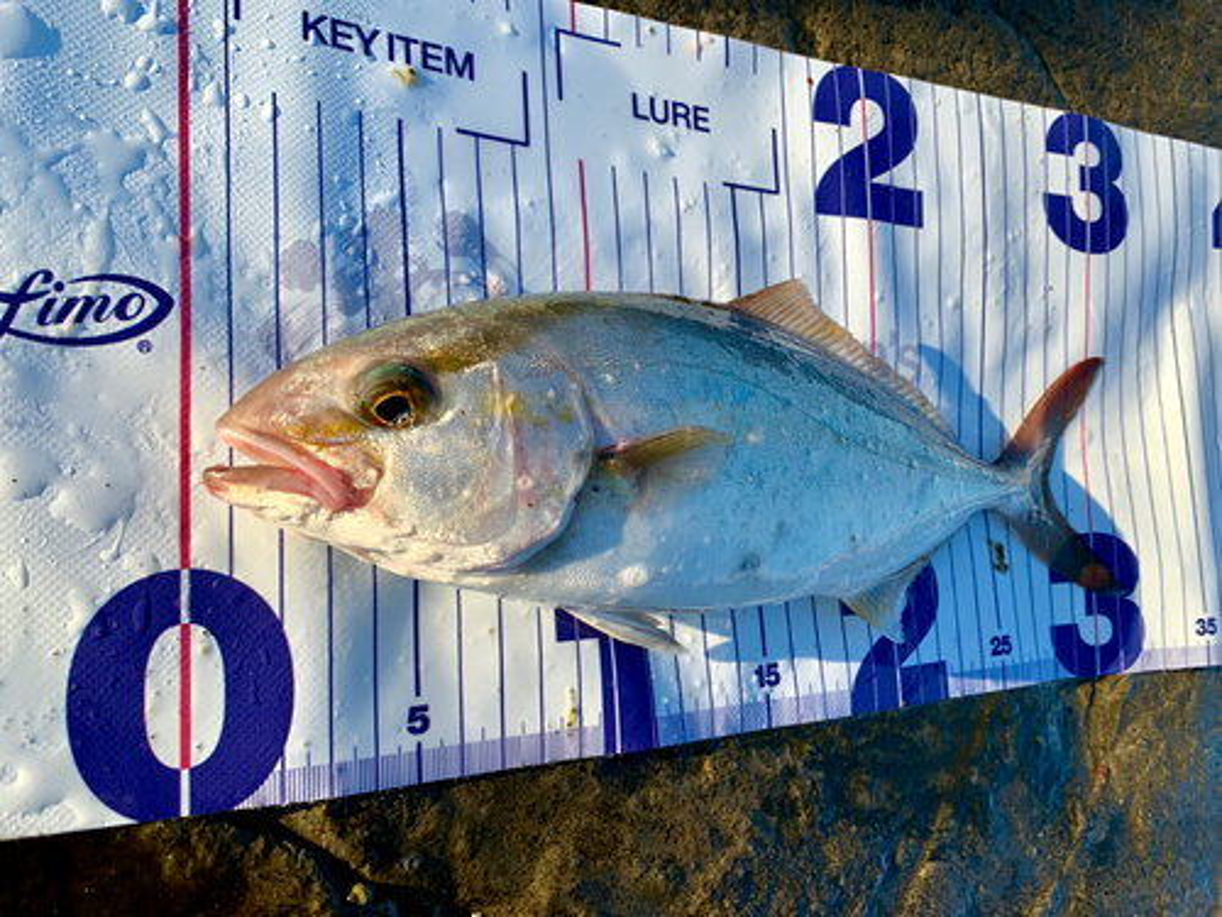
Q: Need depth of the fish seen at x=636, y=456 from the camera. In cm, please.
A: 24.9cm.
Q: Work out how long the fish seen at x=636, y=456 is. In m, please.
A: 0.263m.
